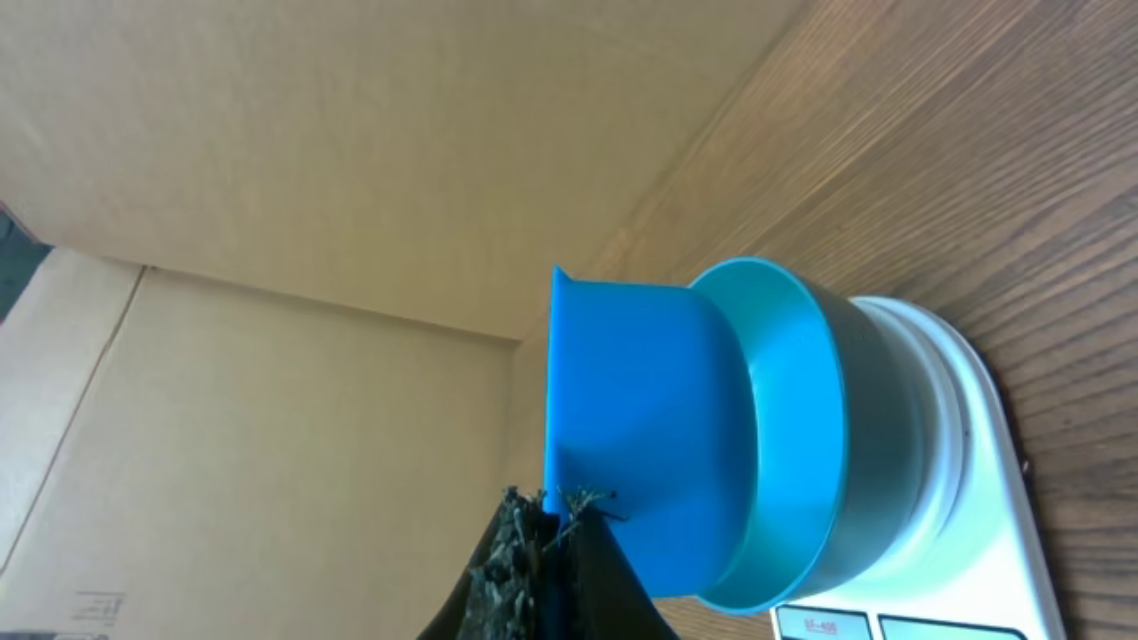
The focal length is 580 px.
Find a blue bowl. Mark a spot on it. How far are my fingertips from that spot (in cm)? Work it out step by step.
Where the fingertips would meet: at (562, 528), depth ≈ 9.5 cm
Blue bowl: at (843, 463), depth ≈ 20.6 cm
Forward = object depth − fingertip depth = 20.6 − 9.5 = 11.1 cm
Right of the fingertips ≈ 10.1 cm
Down from the fingertips ≈ 1.8 cm
Distance = √(forward² + right² + down²) = √(11.1² + 10.1² + 1.8²) = 15.1 cm
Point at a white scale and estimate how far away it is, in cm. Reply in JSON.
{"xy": [957, 584], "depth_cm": 23.8}
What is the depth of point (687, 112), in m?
0.536
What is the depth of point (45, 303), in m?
0.791
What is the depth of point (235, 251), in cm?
78.3
